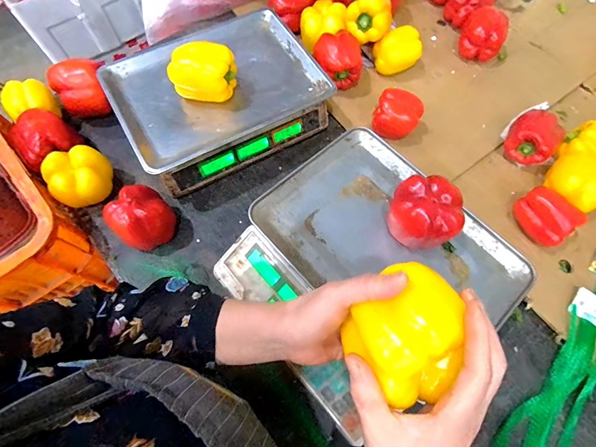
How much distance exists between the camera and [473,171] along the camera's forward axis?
0.607 m

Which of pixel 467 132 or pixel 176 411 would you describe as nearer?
pixel 176 411

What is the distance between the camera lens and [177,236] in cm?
56.0

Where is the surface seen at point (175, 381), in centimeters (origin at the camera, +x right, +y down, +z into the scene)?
(-9.0, 11.6, 23.6)

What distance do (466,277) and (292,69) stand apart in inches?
17.86

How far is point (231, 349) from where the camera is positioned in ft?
0.941

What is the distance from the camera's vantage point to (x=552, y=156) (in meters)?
0.581

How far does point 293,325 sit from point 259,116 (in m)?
0.381

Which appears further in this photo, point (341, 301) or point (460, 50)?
point (460, 50)

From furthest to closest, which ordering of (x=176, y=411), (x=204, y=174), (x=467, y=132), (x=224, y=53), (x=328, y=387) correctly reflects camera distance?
(x=467, y=132) > (x=204, y=174) > (x=224, y=53) > (x=328, y=387) > (x=176, y=411)

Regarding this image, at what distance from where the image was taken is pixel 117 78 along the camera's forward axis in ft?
1.798

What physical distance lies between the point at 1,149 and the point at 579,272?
94.3 cm

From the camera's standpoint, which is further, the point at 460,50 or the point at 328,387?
the point at 460,50

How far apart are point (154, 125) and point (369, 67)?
0.460 metres

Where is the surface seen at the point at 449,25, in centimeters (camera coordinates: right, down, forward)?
(34.7, -45.3, 73.8)

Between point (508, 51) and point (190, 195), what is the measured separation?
0.741m

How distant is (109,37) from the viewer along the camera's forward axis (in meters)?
1.163

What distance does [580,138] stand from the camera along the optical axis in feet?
1.812

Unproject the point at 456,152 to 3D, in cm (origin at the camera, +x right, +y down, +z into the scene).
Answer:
(30.6, -13.6, 62.0)

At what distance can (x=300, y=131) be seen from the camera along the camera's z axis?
0.602 metres

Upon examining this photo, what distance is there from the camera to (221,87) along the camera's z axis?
1.671ft

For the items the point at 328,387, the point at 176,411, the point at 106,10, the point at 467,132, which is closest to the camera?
the point at 176,411

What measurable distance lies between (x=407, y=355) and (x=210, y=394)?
0.483ft
